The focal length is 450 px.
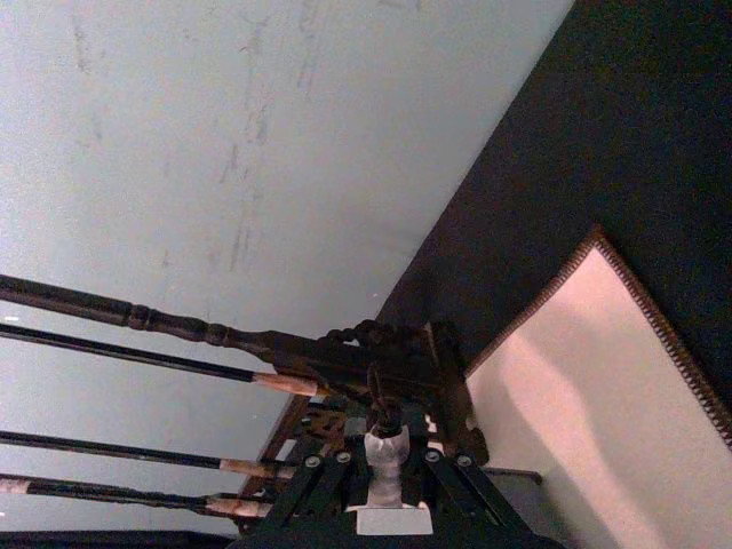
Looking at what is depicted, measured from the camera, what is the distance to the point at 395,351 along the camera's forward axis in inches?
11.51

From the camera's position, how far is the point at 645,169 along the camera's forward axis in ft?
0.67

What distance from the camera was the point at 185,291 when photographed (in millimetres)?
453

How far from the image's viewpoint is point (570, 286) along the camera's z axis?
22.7 centimetres

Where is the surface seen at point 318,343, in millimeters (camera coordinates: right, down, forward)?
(-27, 41, 268)

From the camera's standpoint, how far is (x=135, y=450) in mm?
315

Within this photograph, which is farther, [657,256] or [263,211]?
[263,211]

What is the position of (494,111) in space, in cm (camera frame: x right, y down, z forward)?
(9.9, -12.3, 33.8)

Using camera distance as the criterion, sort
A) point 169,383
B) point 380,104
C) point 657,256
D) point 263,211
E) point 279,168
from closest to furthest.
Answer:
point 657,256, point 380,104, point 279,168, point 263,211, point 169,383

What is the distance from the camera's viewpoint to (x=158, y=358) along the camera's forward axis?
0.803 ft

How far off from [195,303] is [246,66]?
0.25 metres

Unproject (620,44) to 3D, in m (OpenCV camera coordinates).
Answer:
(0.136, -0.122, 0.236)

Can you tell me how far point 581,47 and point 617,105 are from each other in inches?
2.38

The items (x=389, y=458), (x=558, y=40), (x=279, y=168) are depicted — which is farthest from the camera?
(x=279, y=168)

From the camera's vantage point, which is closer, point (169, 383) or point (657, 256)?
point (657, 256)

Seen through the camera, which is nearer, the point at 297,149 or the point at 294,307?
the point at 297,149

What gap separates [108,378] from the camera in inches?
21.68

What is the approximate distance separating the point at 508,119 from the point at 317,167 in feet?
0.49

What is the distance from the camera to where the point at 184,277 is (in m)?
0.44

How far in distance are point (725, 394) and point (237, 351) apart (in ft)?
1.53

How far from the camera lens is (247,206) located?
0.39m

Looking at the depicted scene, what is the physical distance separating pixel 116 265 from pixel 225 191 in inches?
5.63

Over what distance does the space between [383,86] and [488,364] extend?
0.672 feet
